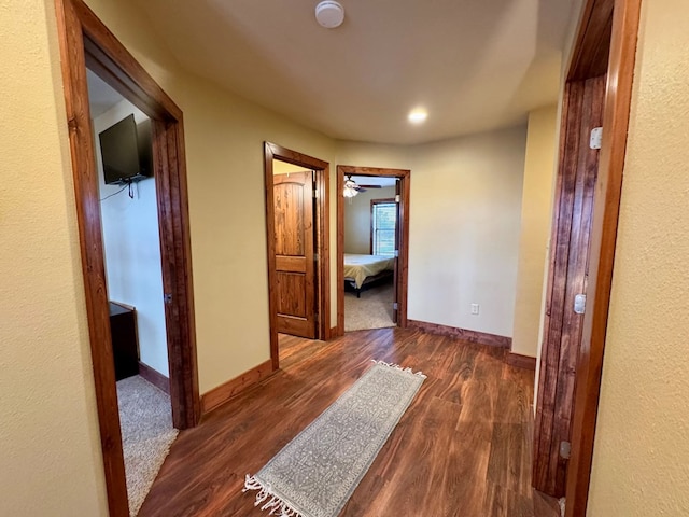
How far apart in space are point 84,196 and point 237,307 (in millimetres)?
1572

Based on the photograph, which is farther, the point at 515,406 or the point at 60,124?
the point at 515,406

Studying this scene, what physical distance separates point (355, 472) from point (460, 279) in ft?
7.93

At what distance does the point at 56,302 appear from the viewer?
756 mm

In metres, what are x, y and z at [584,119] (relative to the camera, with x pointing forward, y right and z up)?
(1.30, 1.09, 0.63)

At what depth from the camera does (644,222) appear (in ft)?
1.68

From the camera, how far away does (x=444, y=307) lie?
139 inches

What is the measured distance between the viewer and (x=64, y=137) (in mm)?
779

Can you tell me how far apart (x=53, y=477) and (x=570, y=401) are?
1.94 meters

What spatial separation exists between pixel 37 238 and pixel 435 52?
77.6 inches

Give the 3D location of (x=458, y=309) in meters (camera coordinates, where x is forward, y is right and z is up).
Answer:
(3.44, 1.36, -0.61)

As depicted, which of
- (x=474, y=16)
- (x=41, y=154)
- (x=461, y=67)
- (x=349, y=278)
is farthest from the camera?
(x=349, y=278)

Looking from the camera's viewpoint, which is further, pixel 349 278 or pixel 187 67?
pixel 349 278

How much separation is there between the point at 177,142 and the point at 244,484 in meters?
1.98

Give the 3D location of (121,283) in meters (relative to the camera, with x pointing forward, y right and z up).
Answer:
(2.62, -2.04, -0.23)

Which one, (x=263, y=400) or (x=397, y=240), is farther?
(x=397, y=240)

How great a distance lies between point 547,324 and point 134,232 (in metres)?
2.92

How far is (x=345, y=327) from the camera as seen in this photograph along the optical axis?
12.6ft

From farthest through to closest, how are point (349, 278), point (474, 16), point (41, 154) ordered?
1. point (349, 278)
2. point (474, 16)
3. point (41, 154)

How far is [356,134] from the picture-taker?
3.16 m

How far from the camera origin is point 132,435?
187 cm

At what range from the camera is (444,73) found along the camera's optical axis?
1902 millimetres

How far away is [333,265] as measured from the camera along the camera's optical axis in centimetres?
338
